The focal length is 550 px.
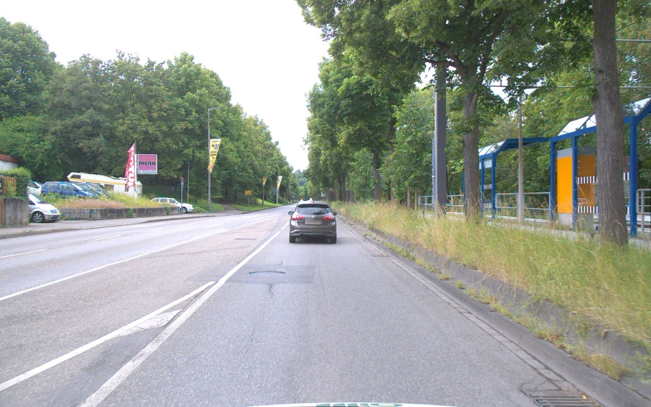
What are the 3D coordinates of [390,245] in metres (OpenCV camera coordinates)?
(1.89, 1.36, 17.41)

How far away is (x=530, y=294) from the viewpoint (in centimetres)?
710

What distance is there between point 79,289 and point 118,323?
2.89 meters

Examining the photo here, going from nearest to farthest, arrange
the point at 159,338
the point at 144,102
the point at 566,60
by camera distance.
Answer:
the point at 159,338
the point at 566,60
the point at 144,102

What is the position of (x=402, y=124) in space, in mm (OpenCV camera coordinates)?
(3431, -3461, 26290)

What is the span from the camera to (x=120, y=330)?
628 cm

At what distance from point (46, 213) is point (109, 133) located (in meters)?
28.8

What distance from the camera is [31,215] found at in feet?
86.6

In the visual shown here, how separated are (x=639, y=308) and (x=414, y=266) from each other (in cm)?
753

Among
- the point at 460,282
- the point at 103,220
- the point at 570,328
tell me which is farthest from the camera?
the point at 103,220

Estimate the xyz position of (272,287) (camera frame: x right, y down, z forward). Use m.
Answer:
(-1.05, 1.50, 9.89)

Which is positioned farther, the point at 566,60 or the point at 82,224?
the point at 82,224

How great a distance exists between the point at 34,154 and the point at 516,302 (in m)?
58.5

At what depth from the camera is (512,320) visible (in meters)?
6.63

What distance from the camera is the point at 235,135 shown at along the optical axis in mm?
77095

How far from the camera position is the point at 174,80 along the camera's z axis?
62269mm

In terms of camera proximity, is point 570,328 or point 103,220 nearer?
point 570,328

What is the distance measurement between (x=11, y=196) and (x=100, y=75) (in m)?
40.4

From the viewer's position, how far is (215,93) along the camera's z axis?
6499cm

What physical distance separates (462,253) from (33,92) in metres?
67.3

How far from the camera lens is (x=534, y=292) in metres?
7.01

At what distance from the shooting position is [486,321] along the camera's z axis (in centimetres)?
718

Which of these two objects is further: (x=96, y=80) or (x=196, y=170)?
(x=196, y=170)
